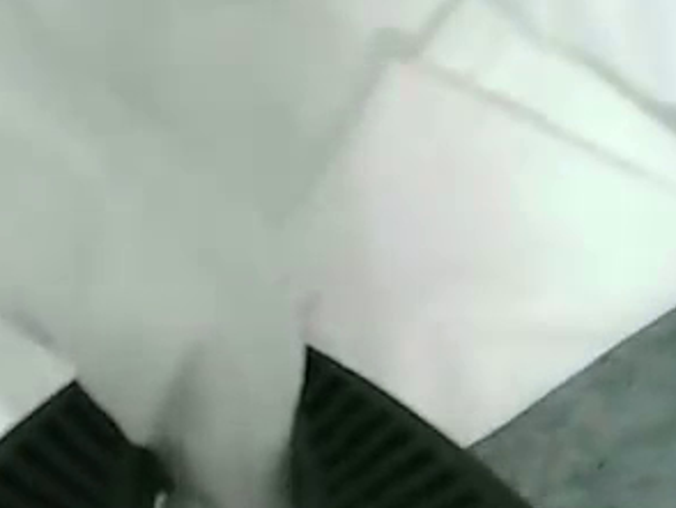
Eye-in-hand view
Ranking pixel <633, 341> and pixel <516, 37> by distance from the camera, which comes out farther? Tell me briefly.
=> Pixel <633, 341>, it's more distant.
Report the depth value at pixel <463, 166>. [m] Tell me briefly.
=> Maybe 0.200 meters.
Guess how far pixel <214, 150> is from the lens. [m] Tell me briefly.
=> I'd say 0.199 meters.
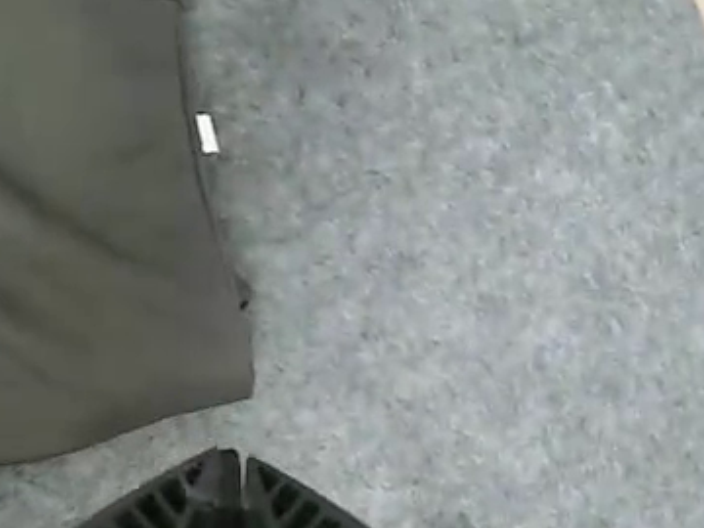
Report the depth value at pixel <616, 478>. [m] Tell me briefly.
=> Maybe 0.351 meters.
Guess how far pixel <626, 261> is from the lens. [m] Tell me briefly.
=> I'd say 0.364 meters.
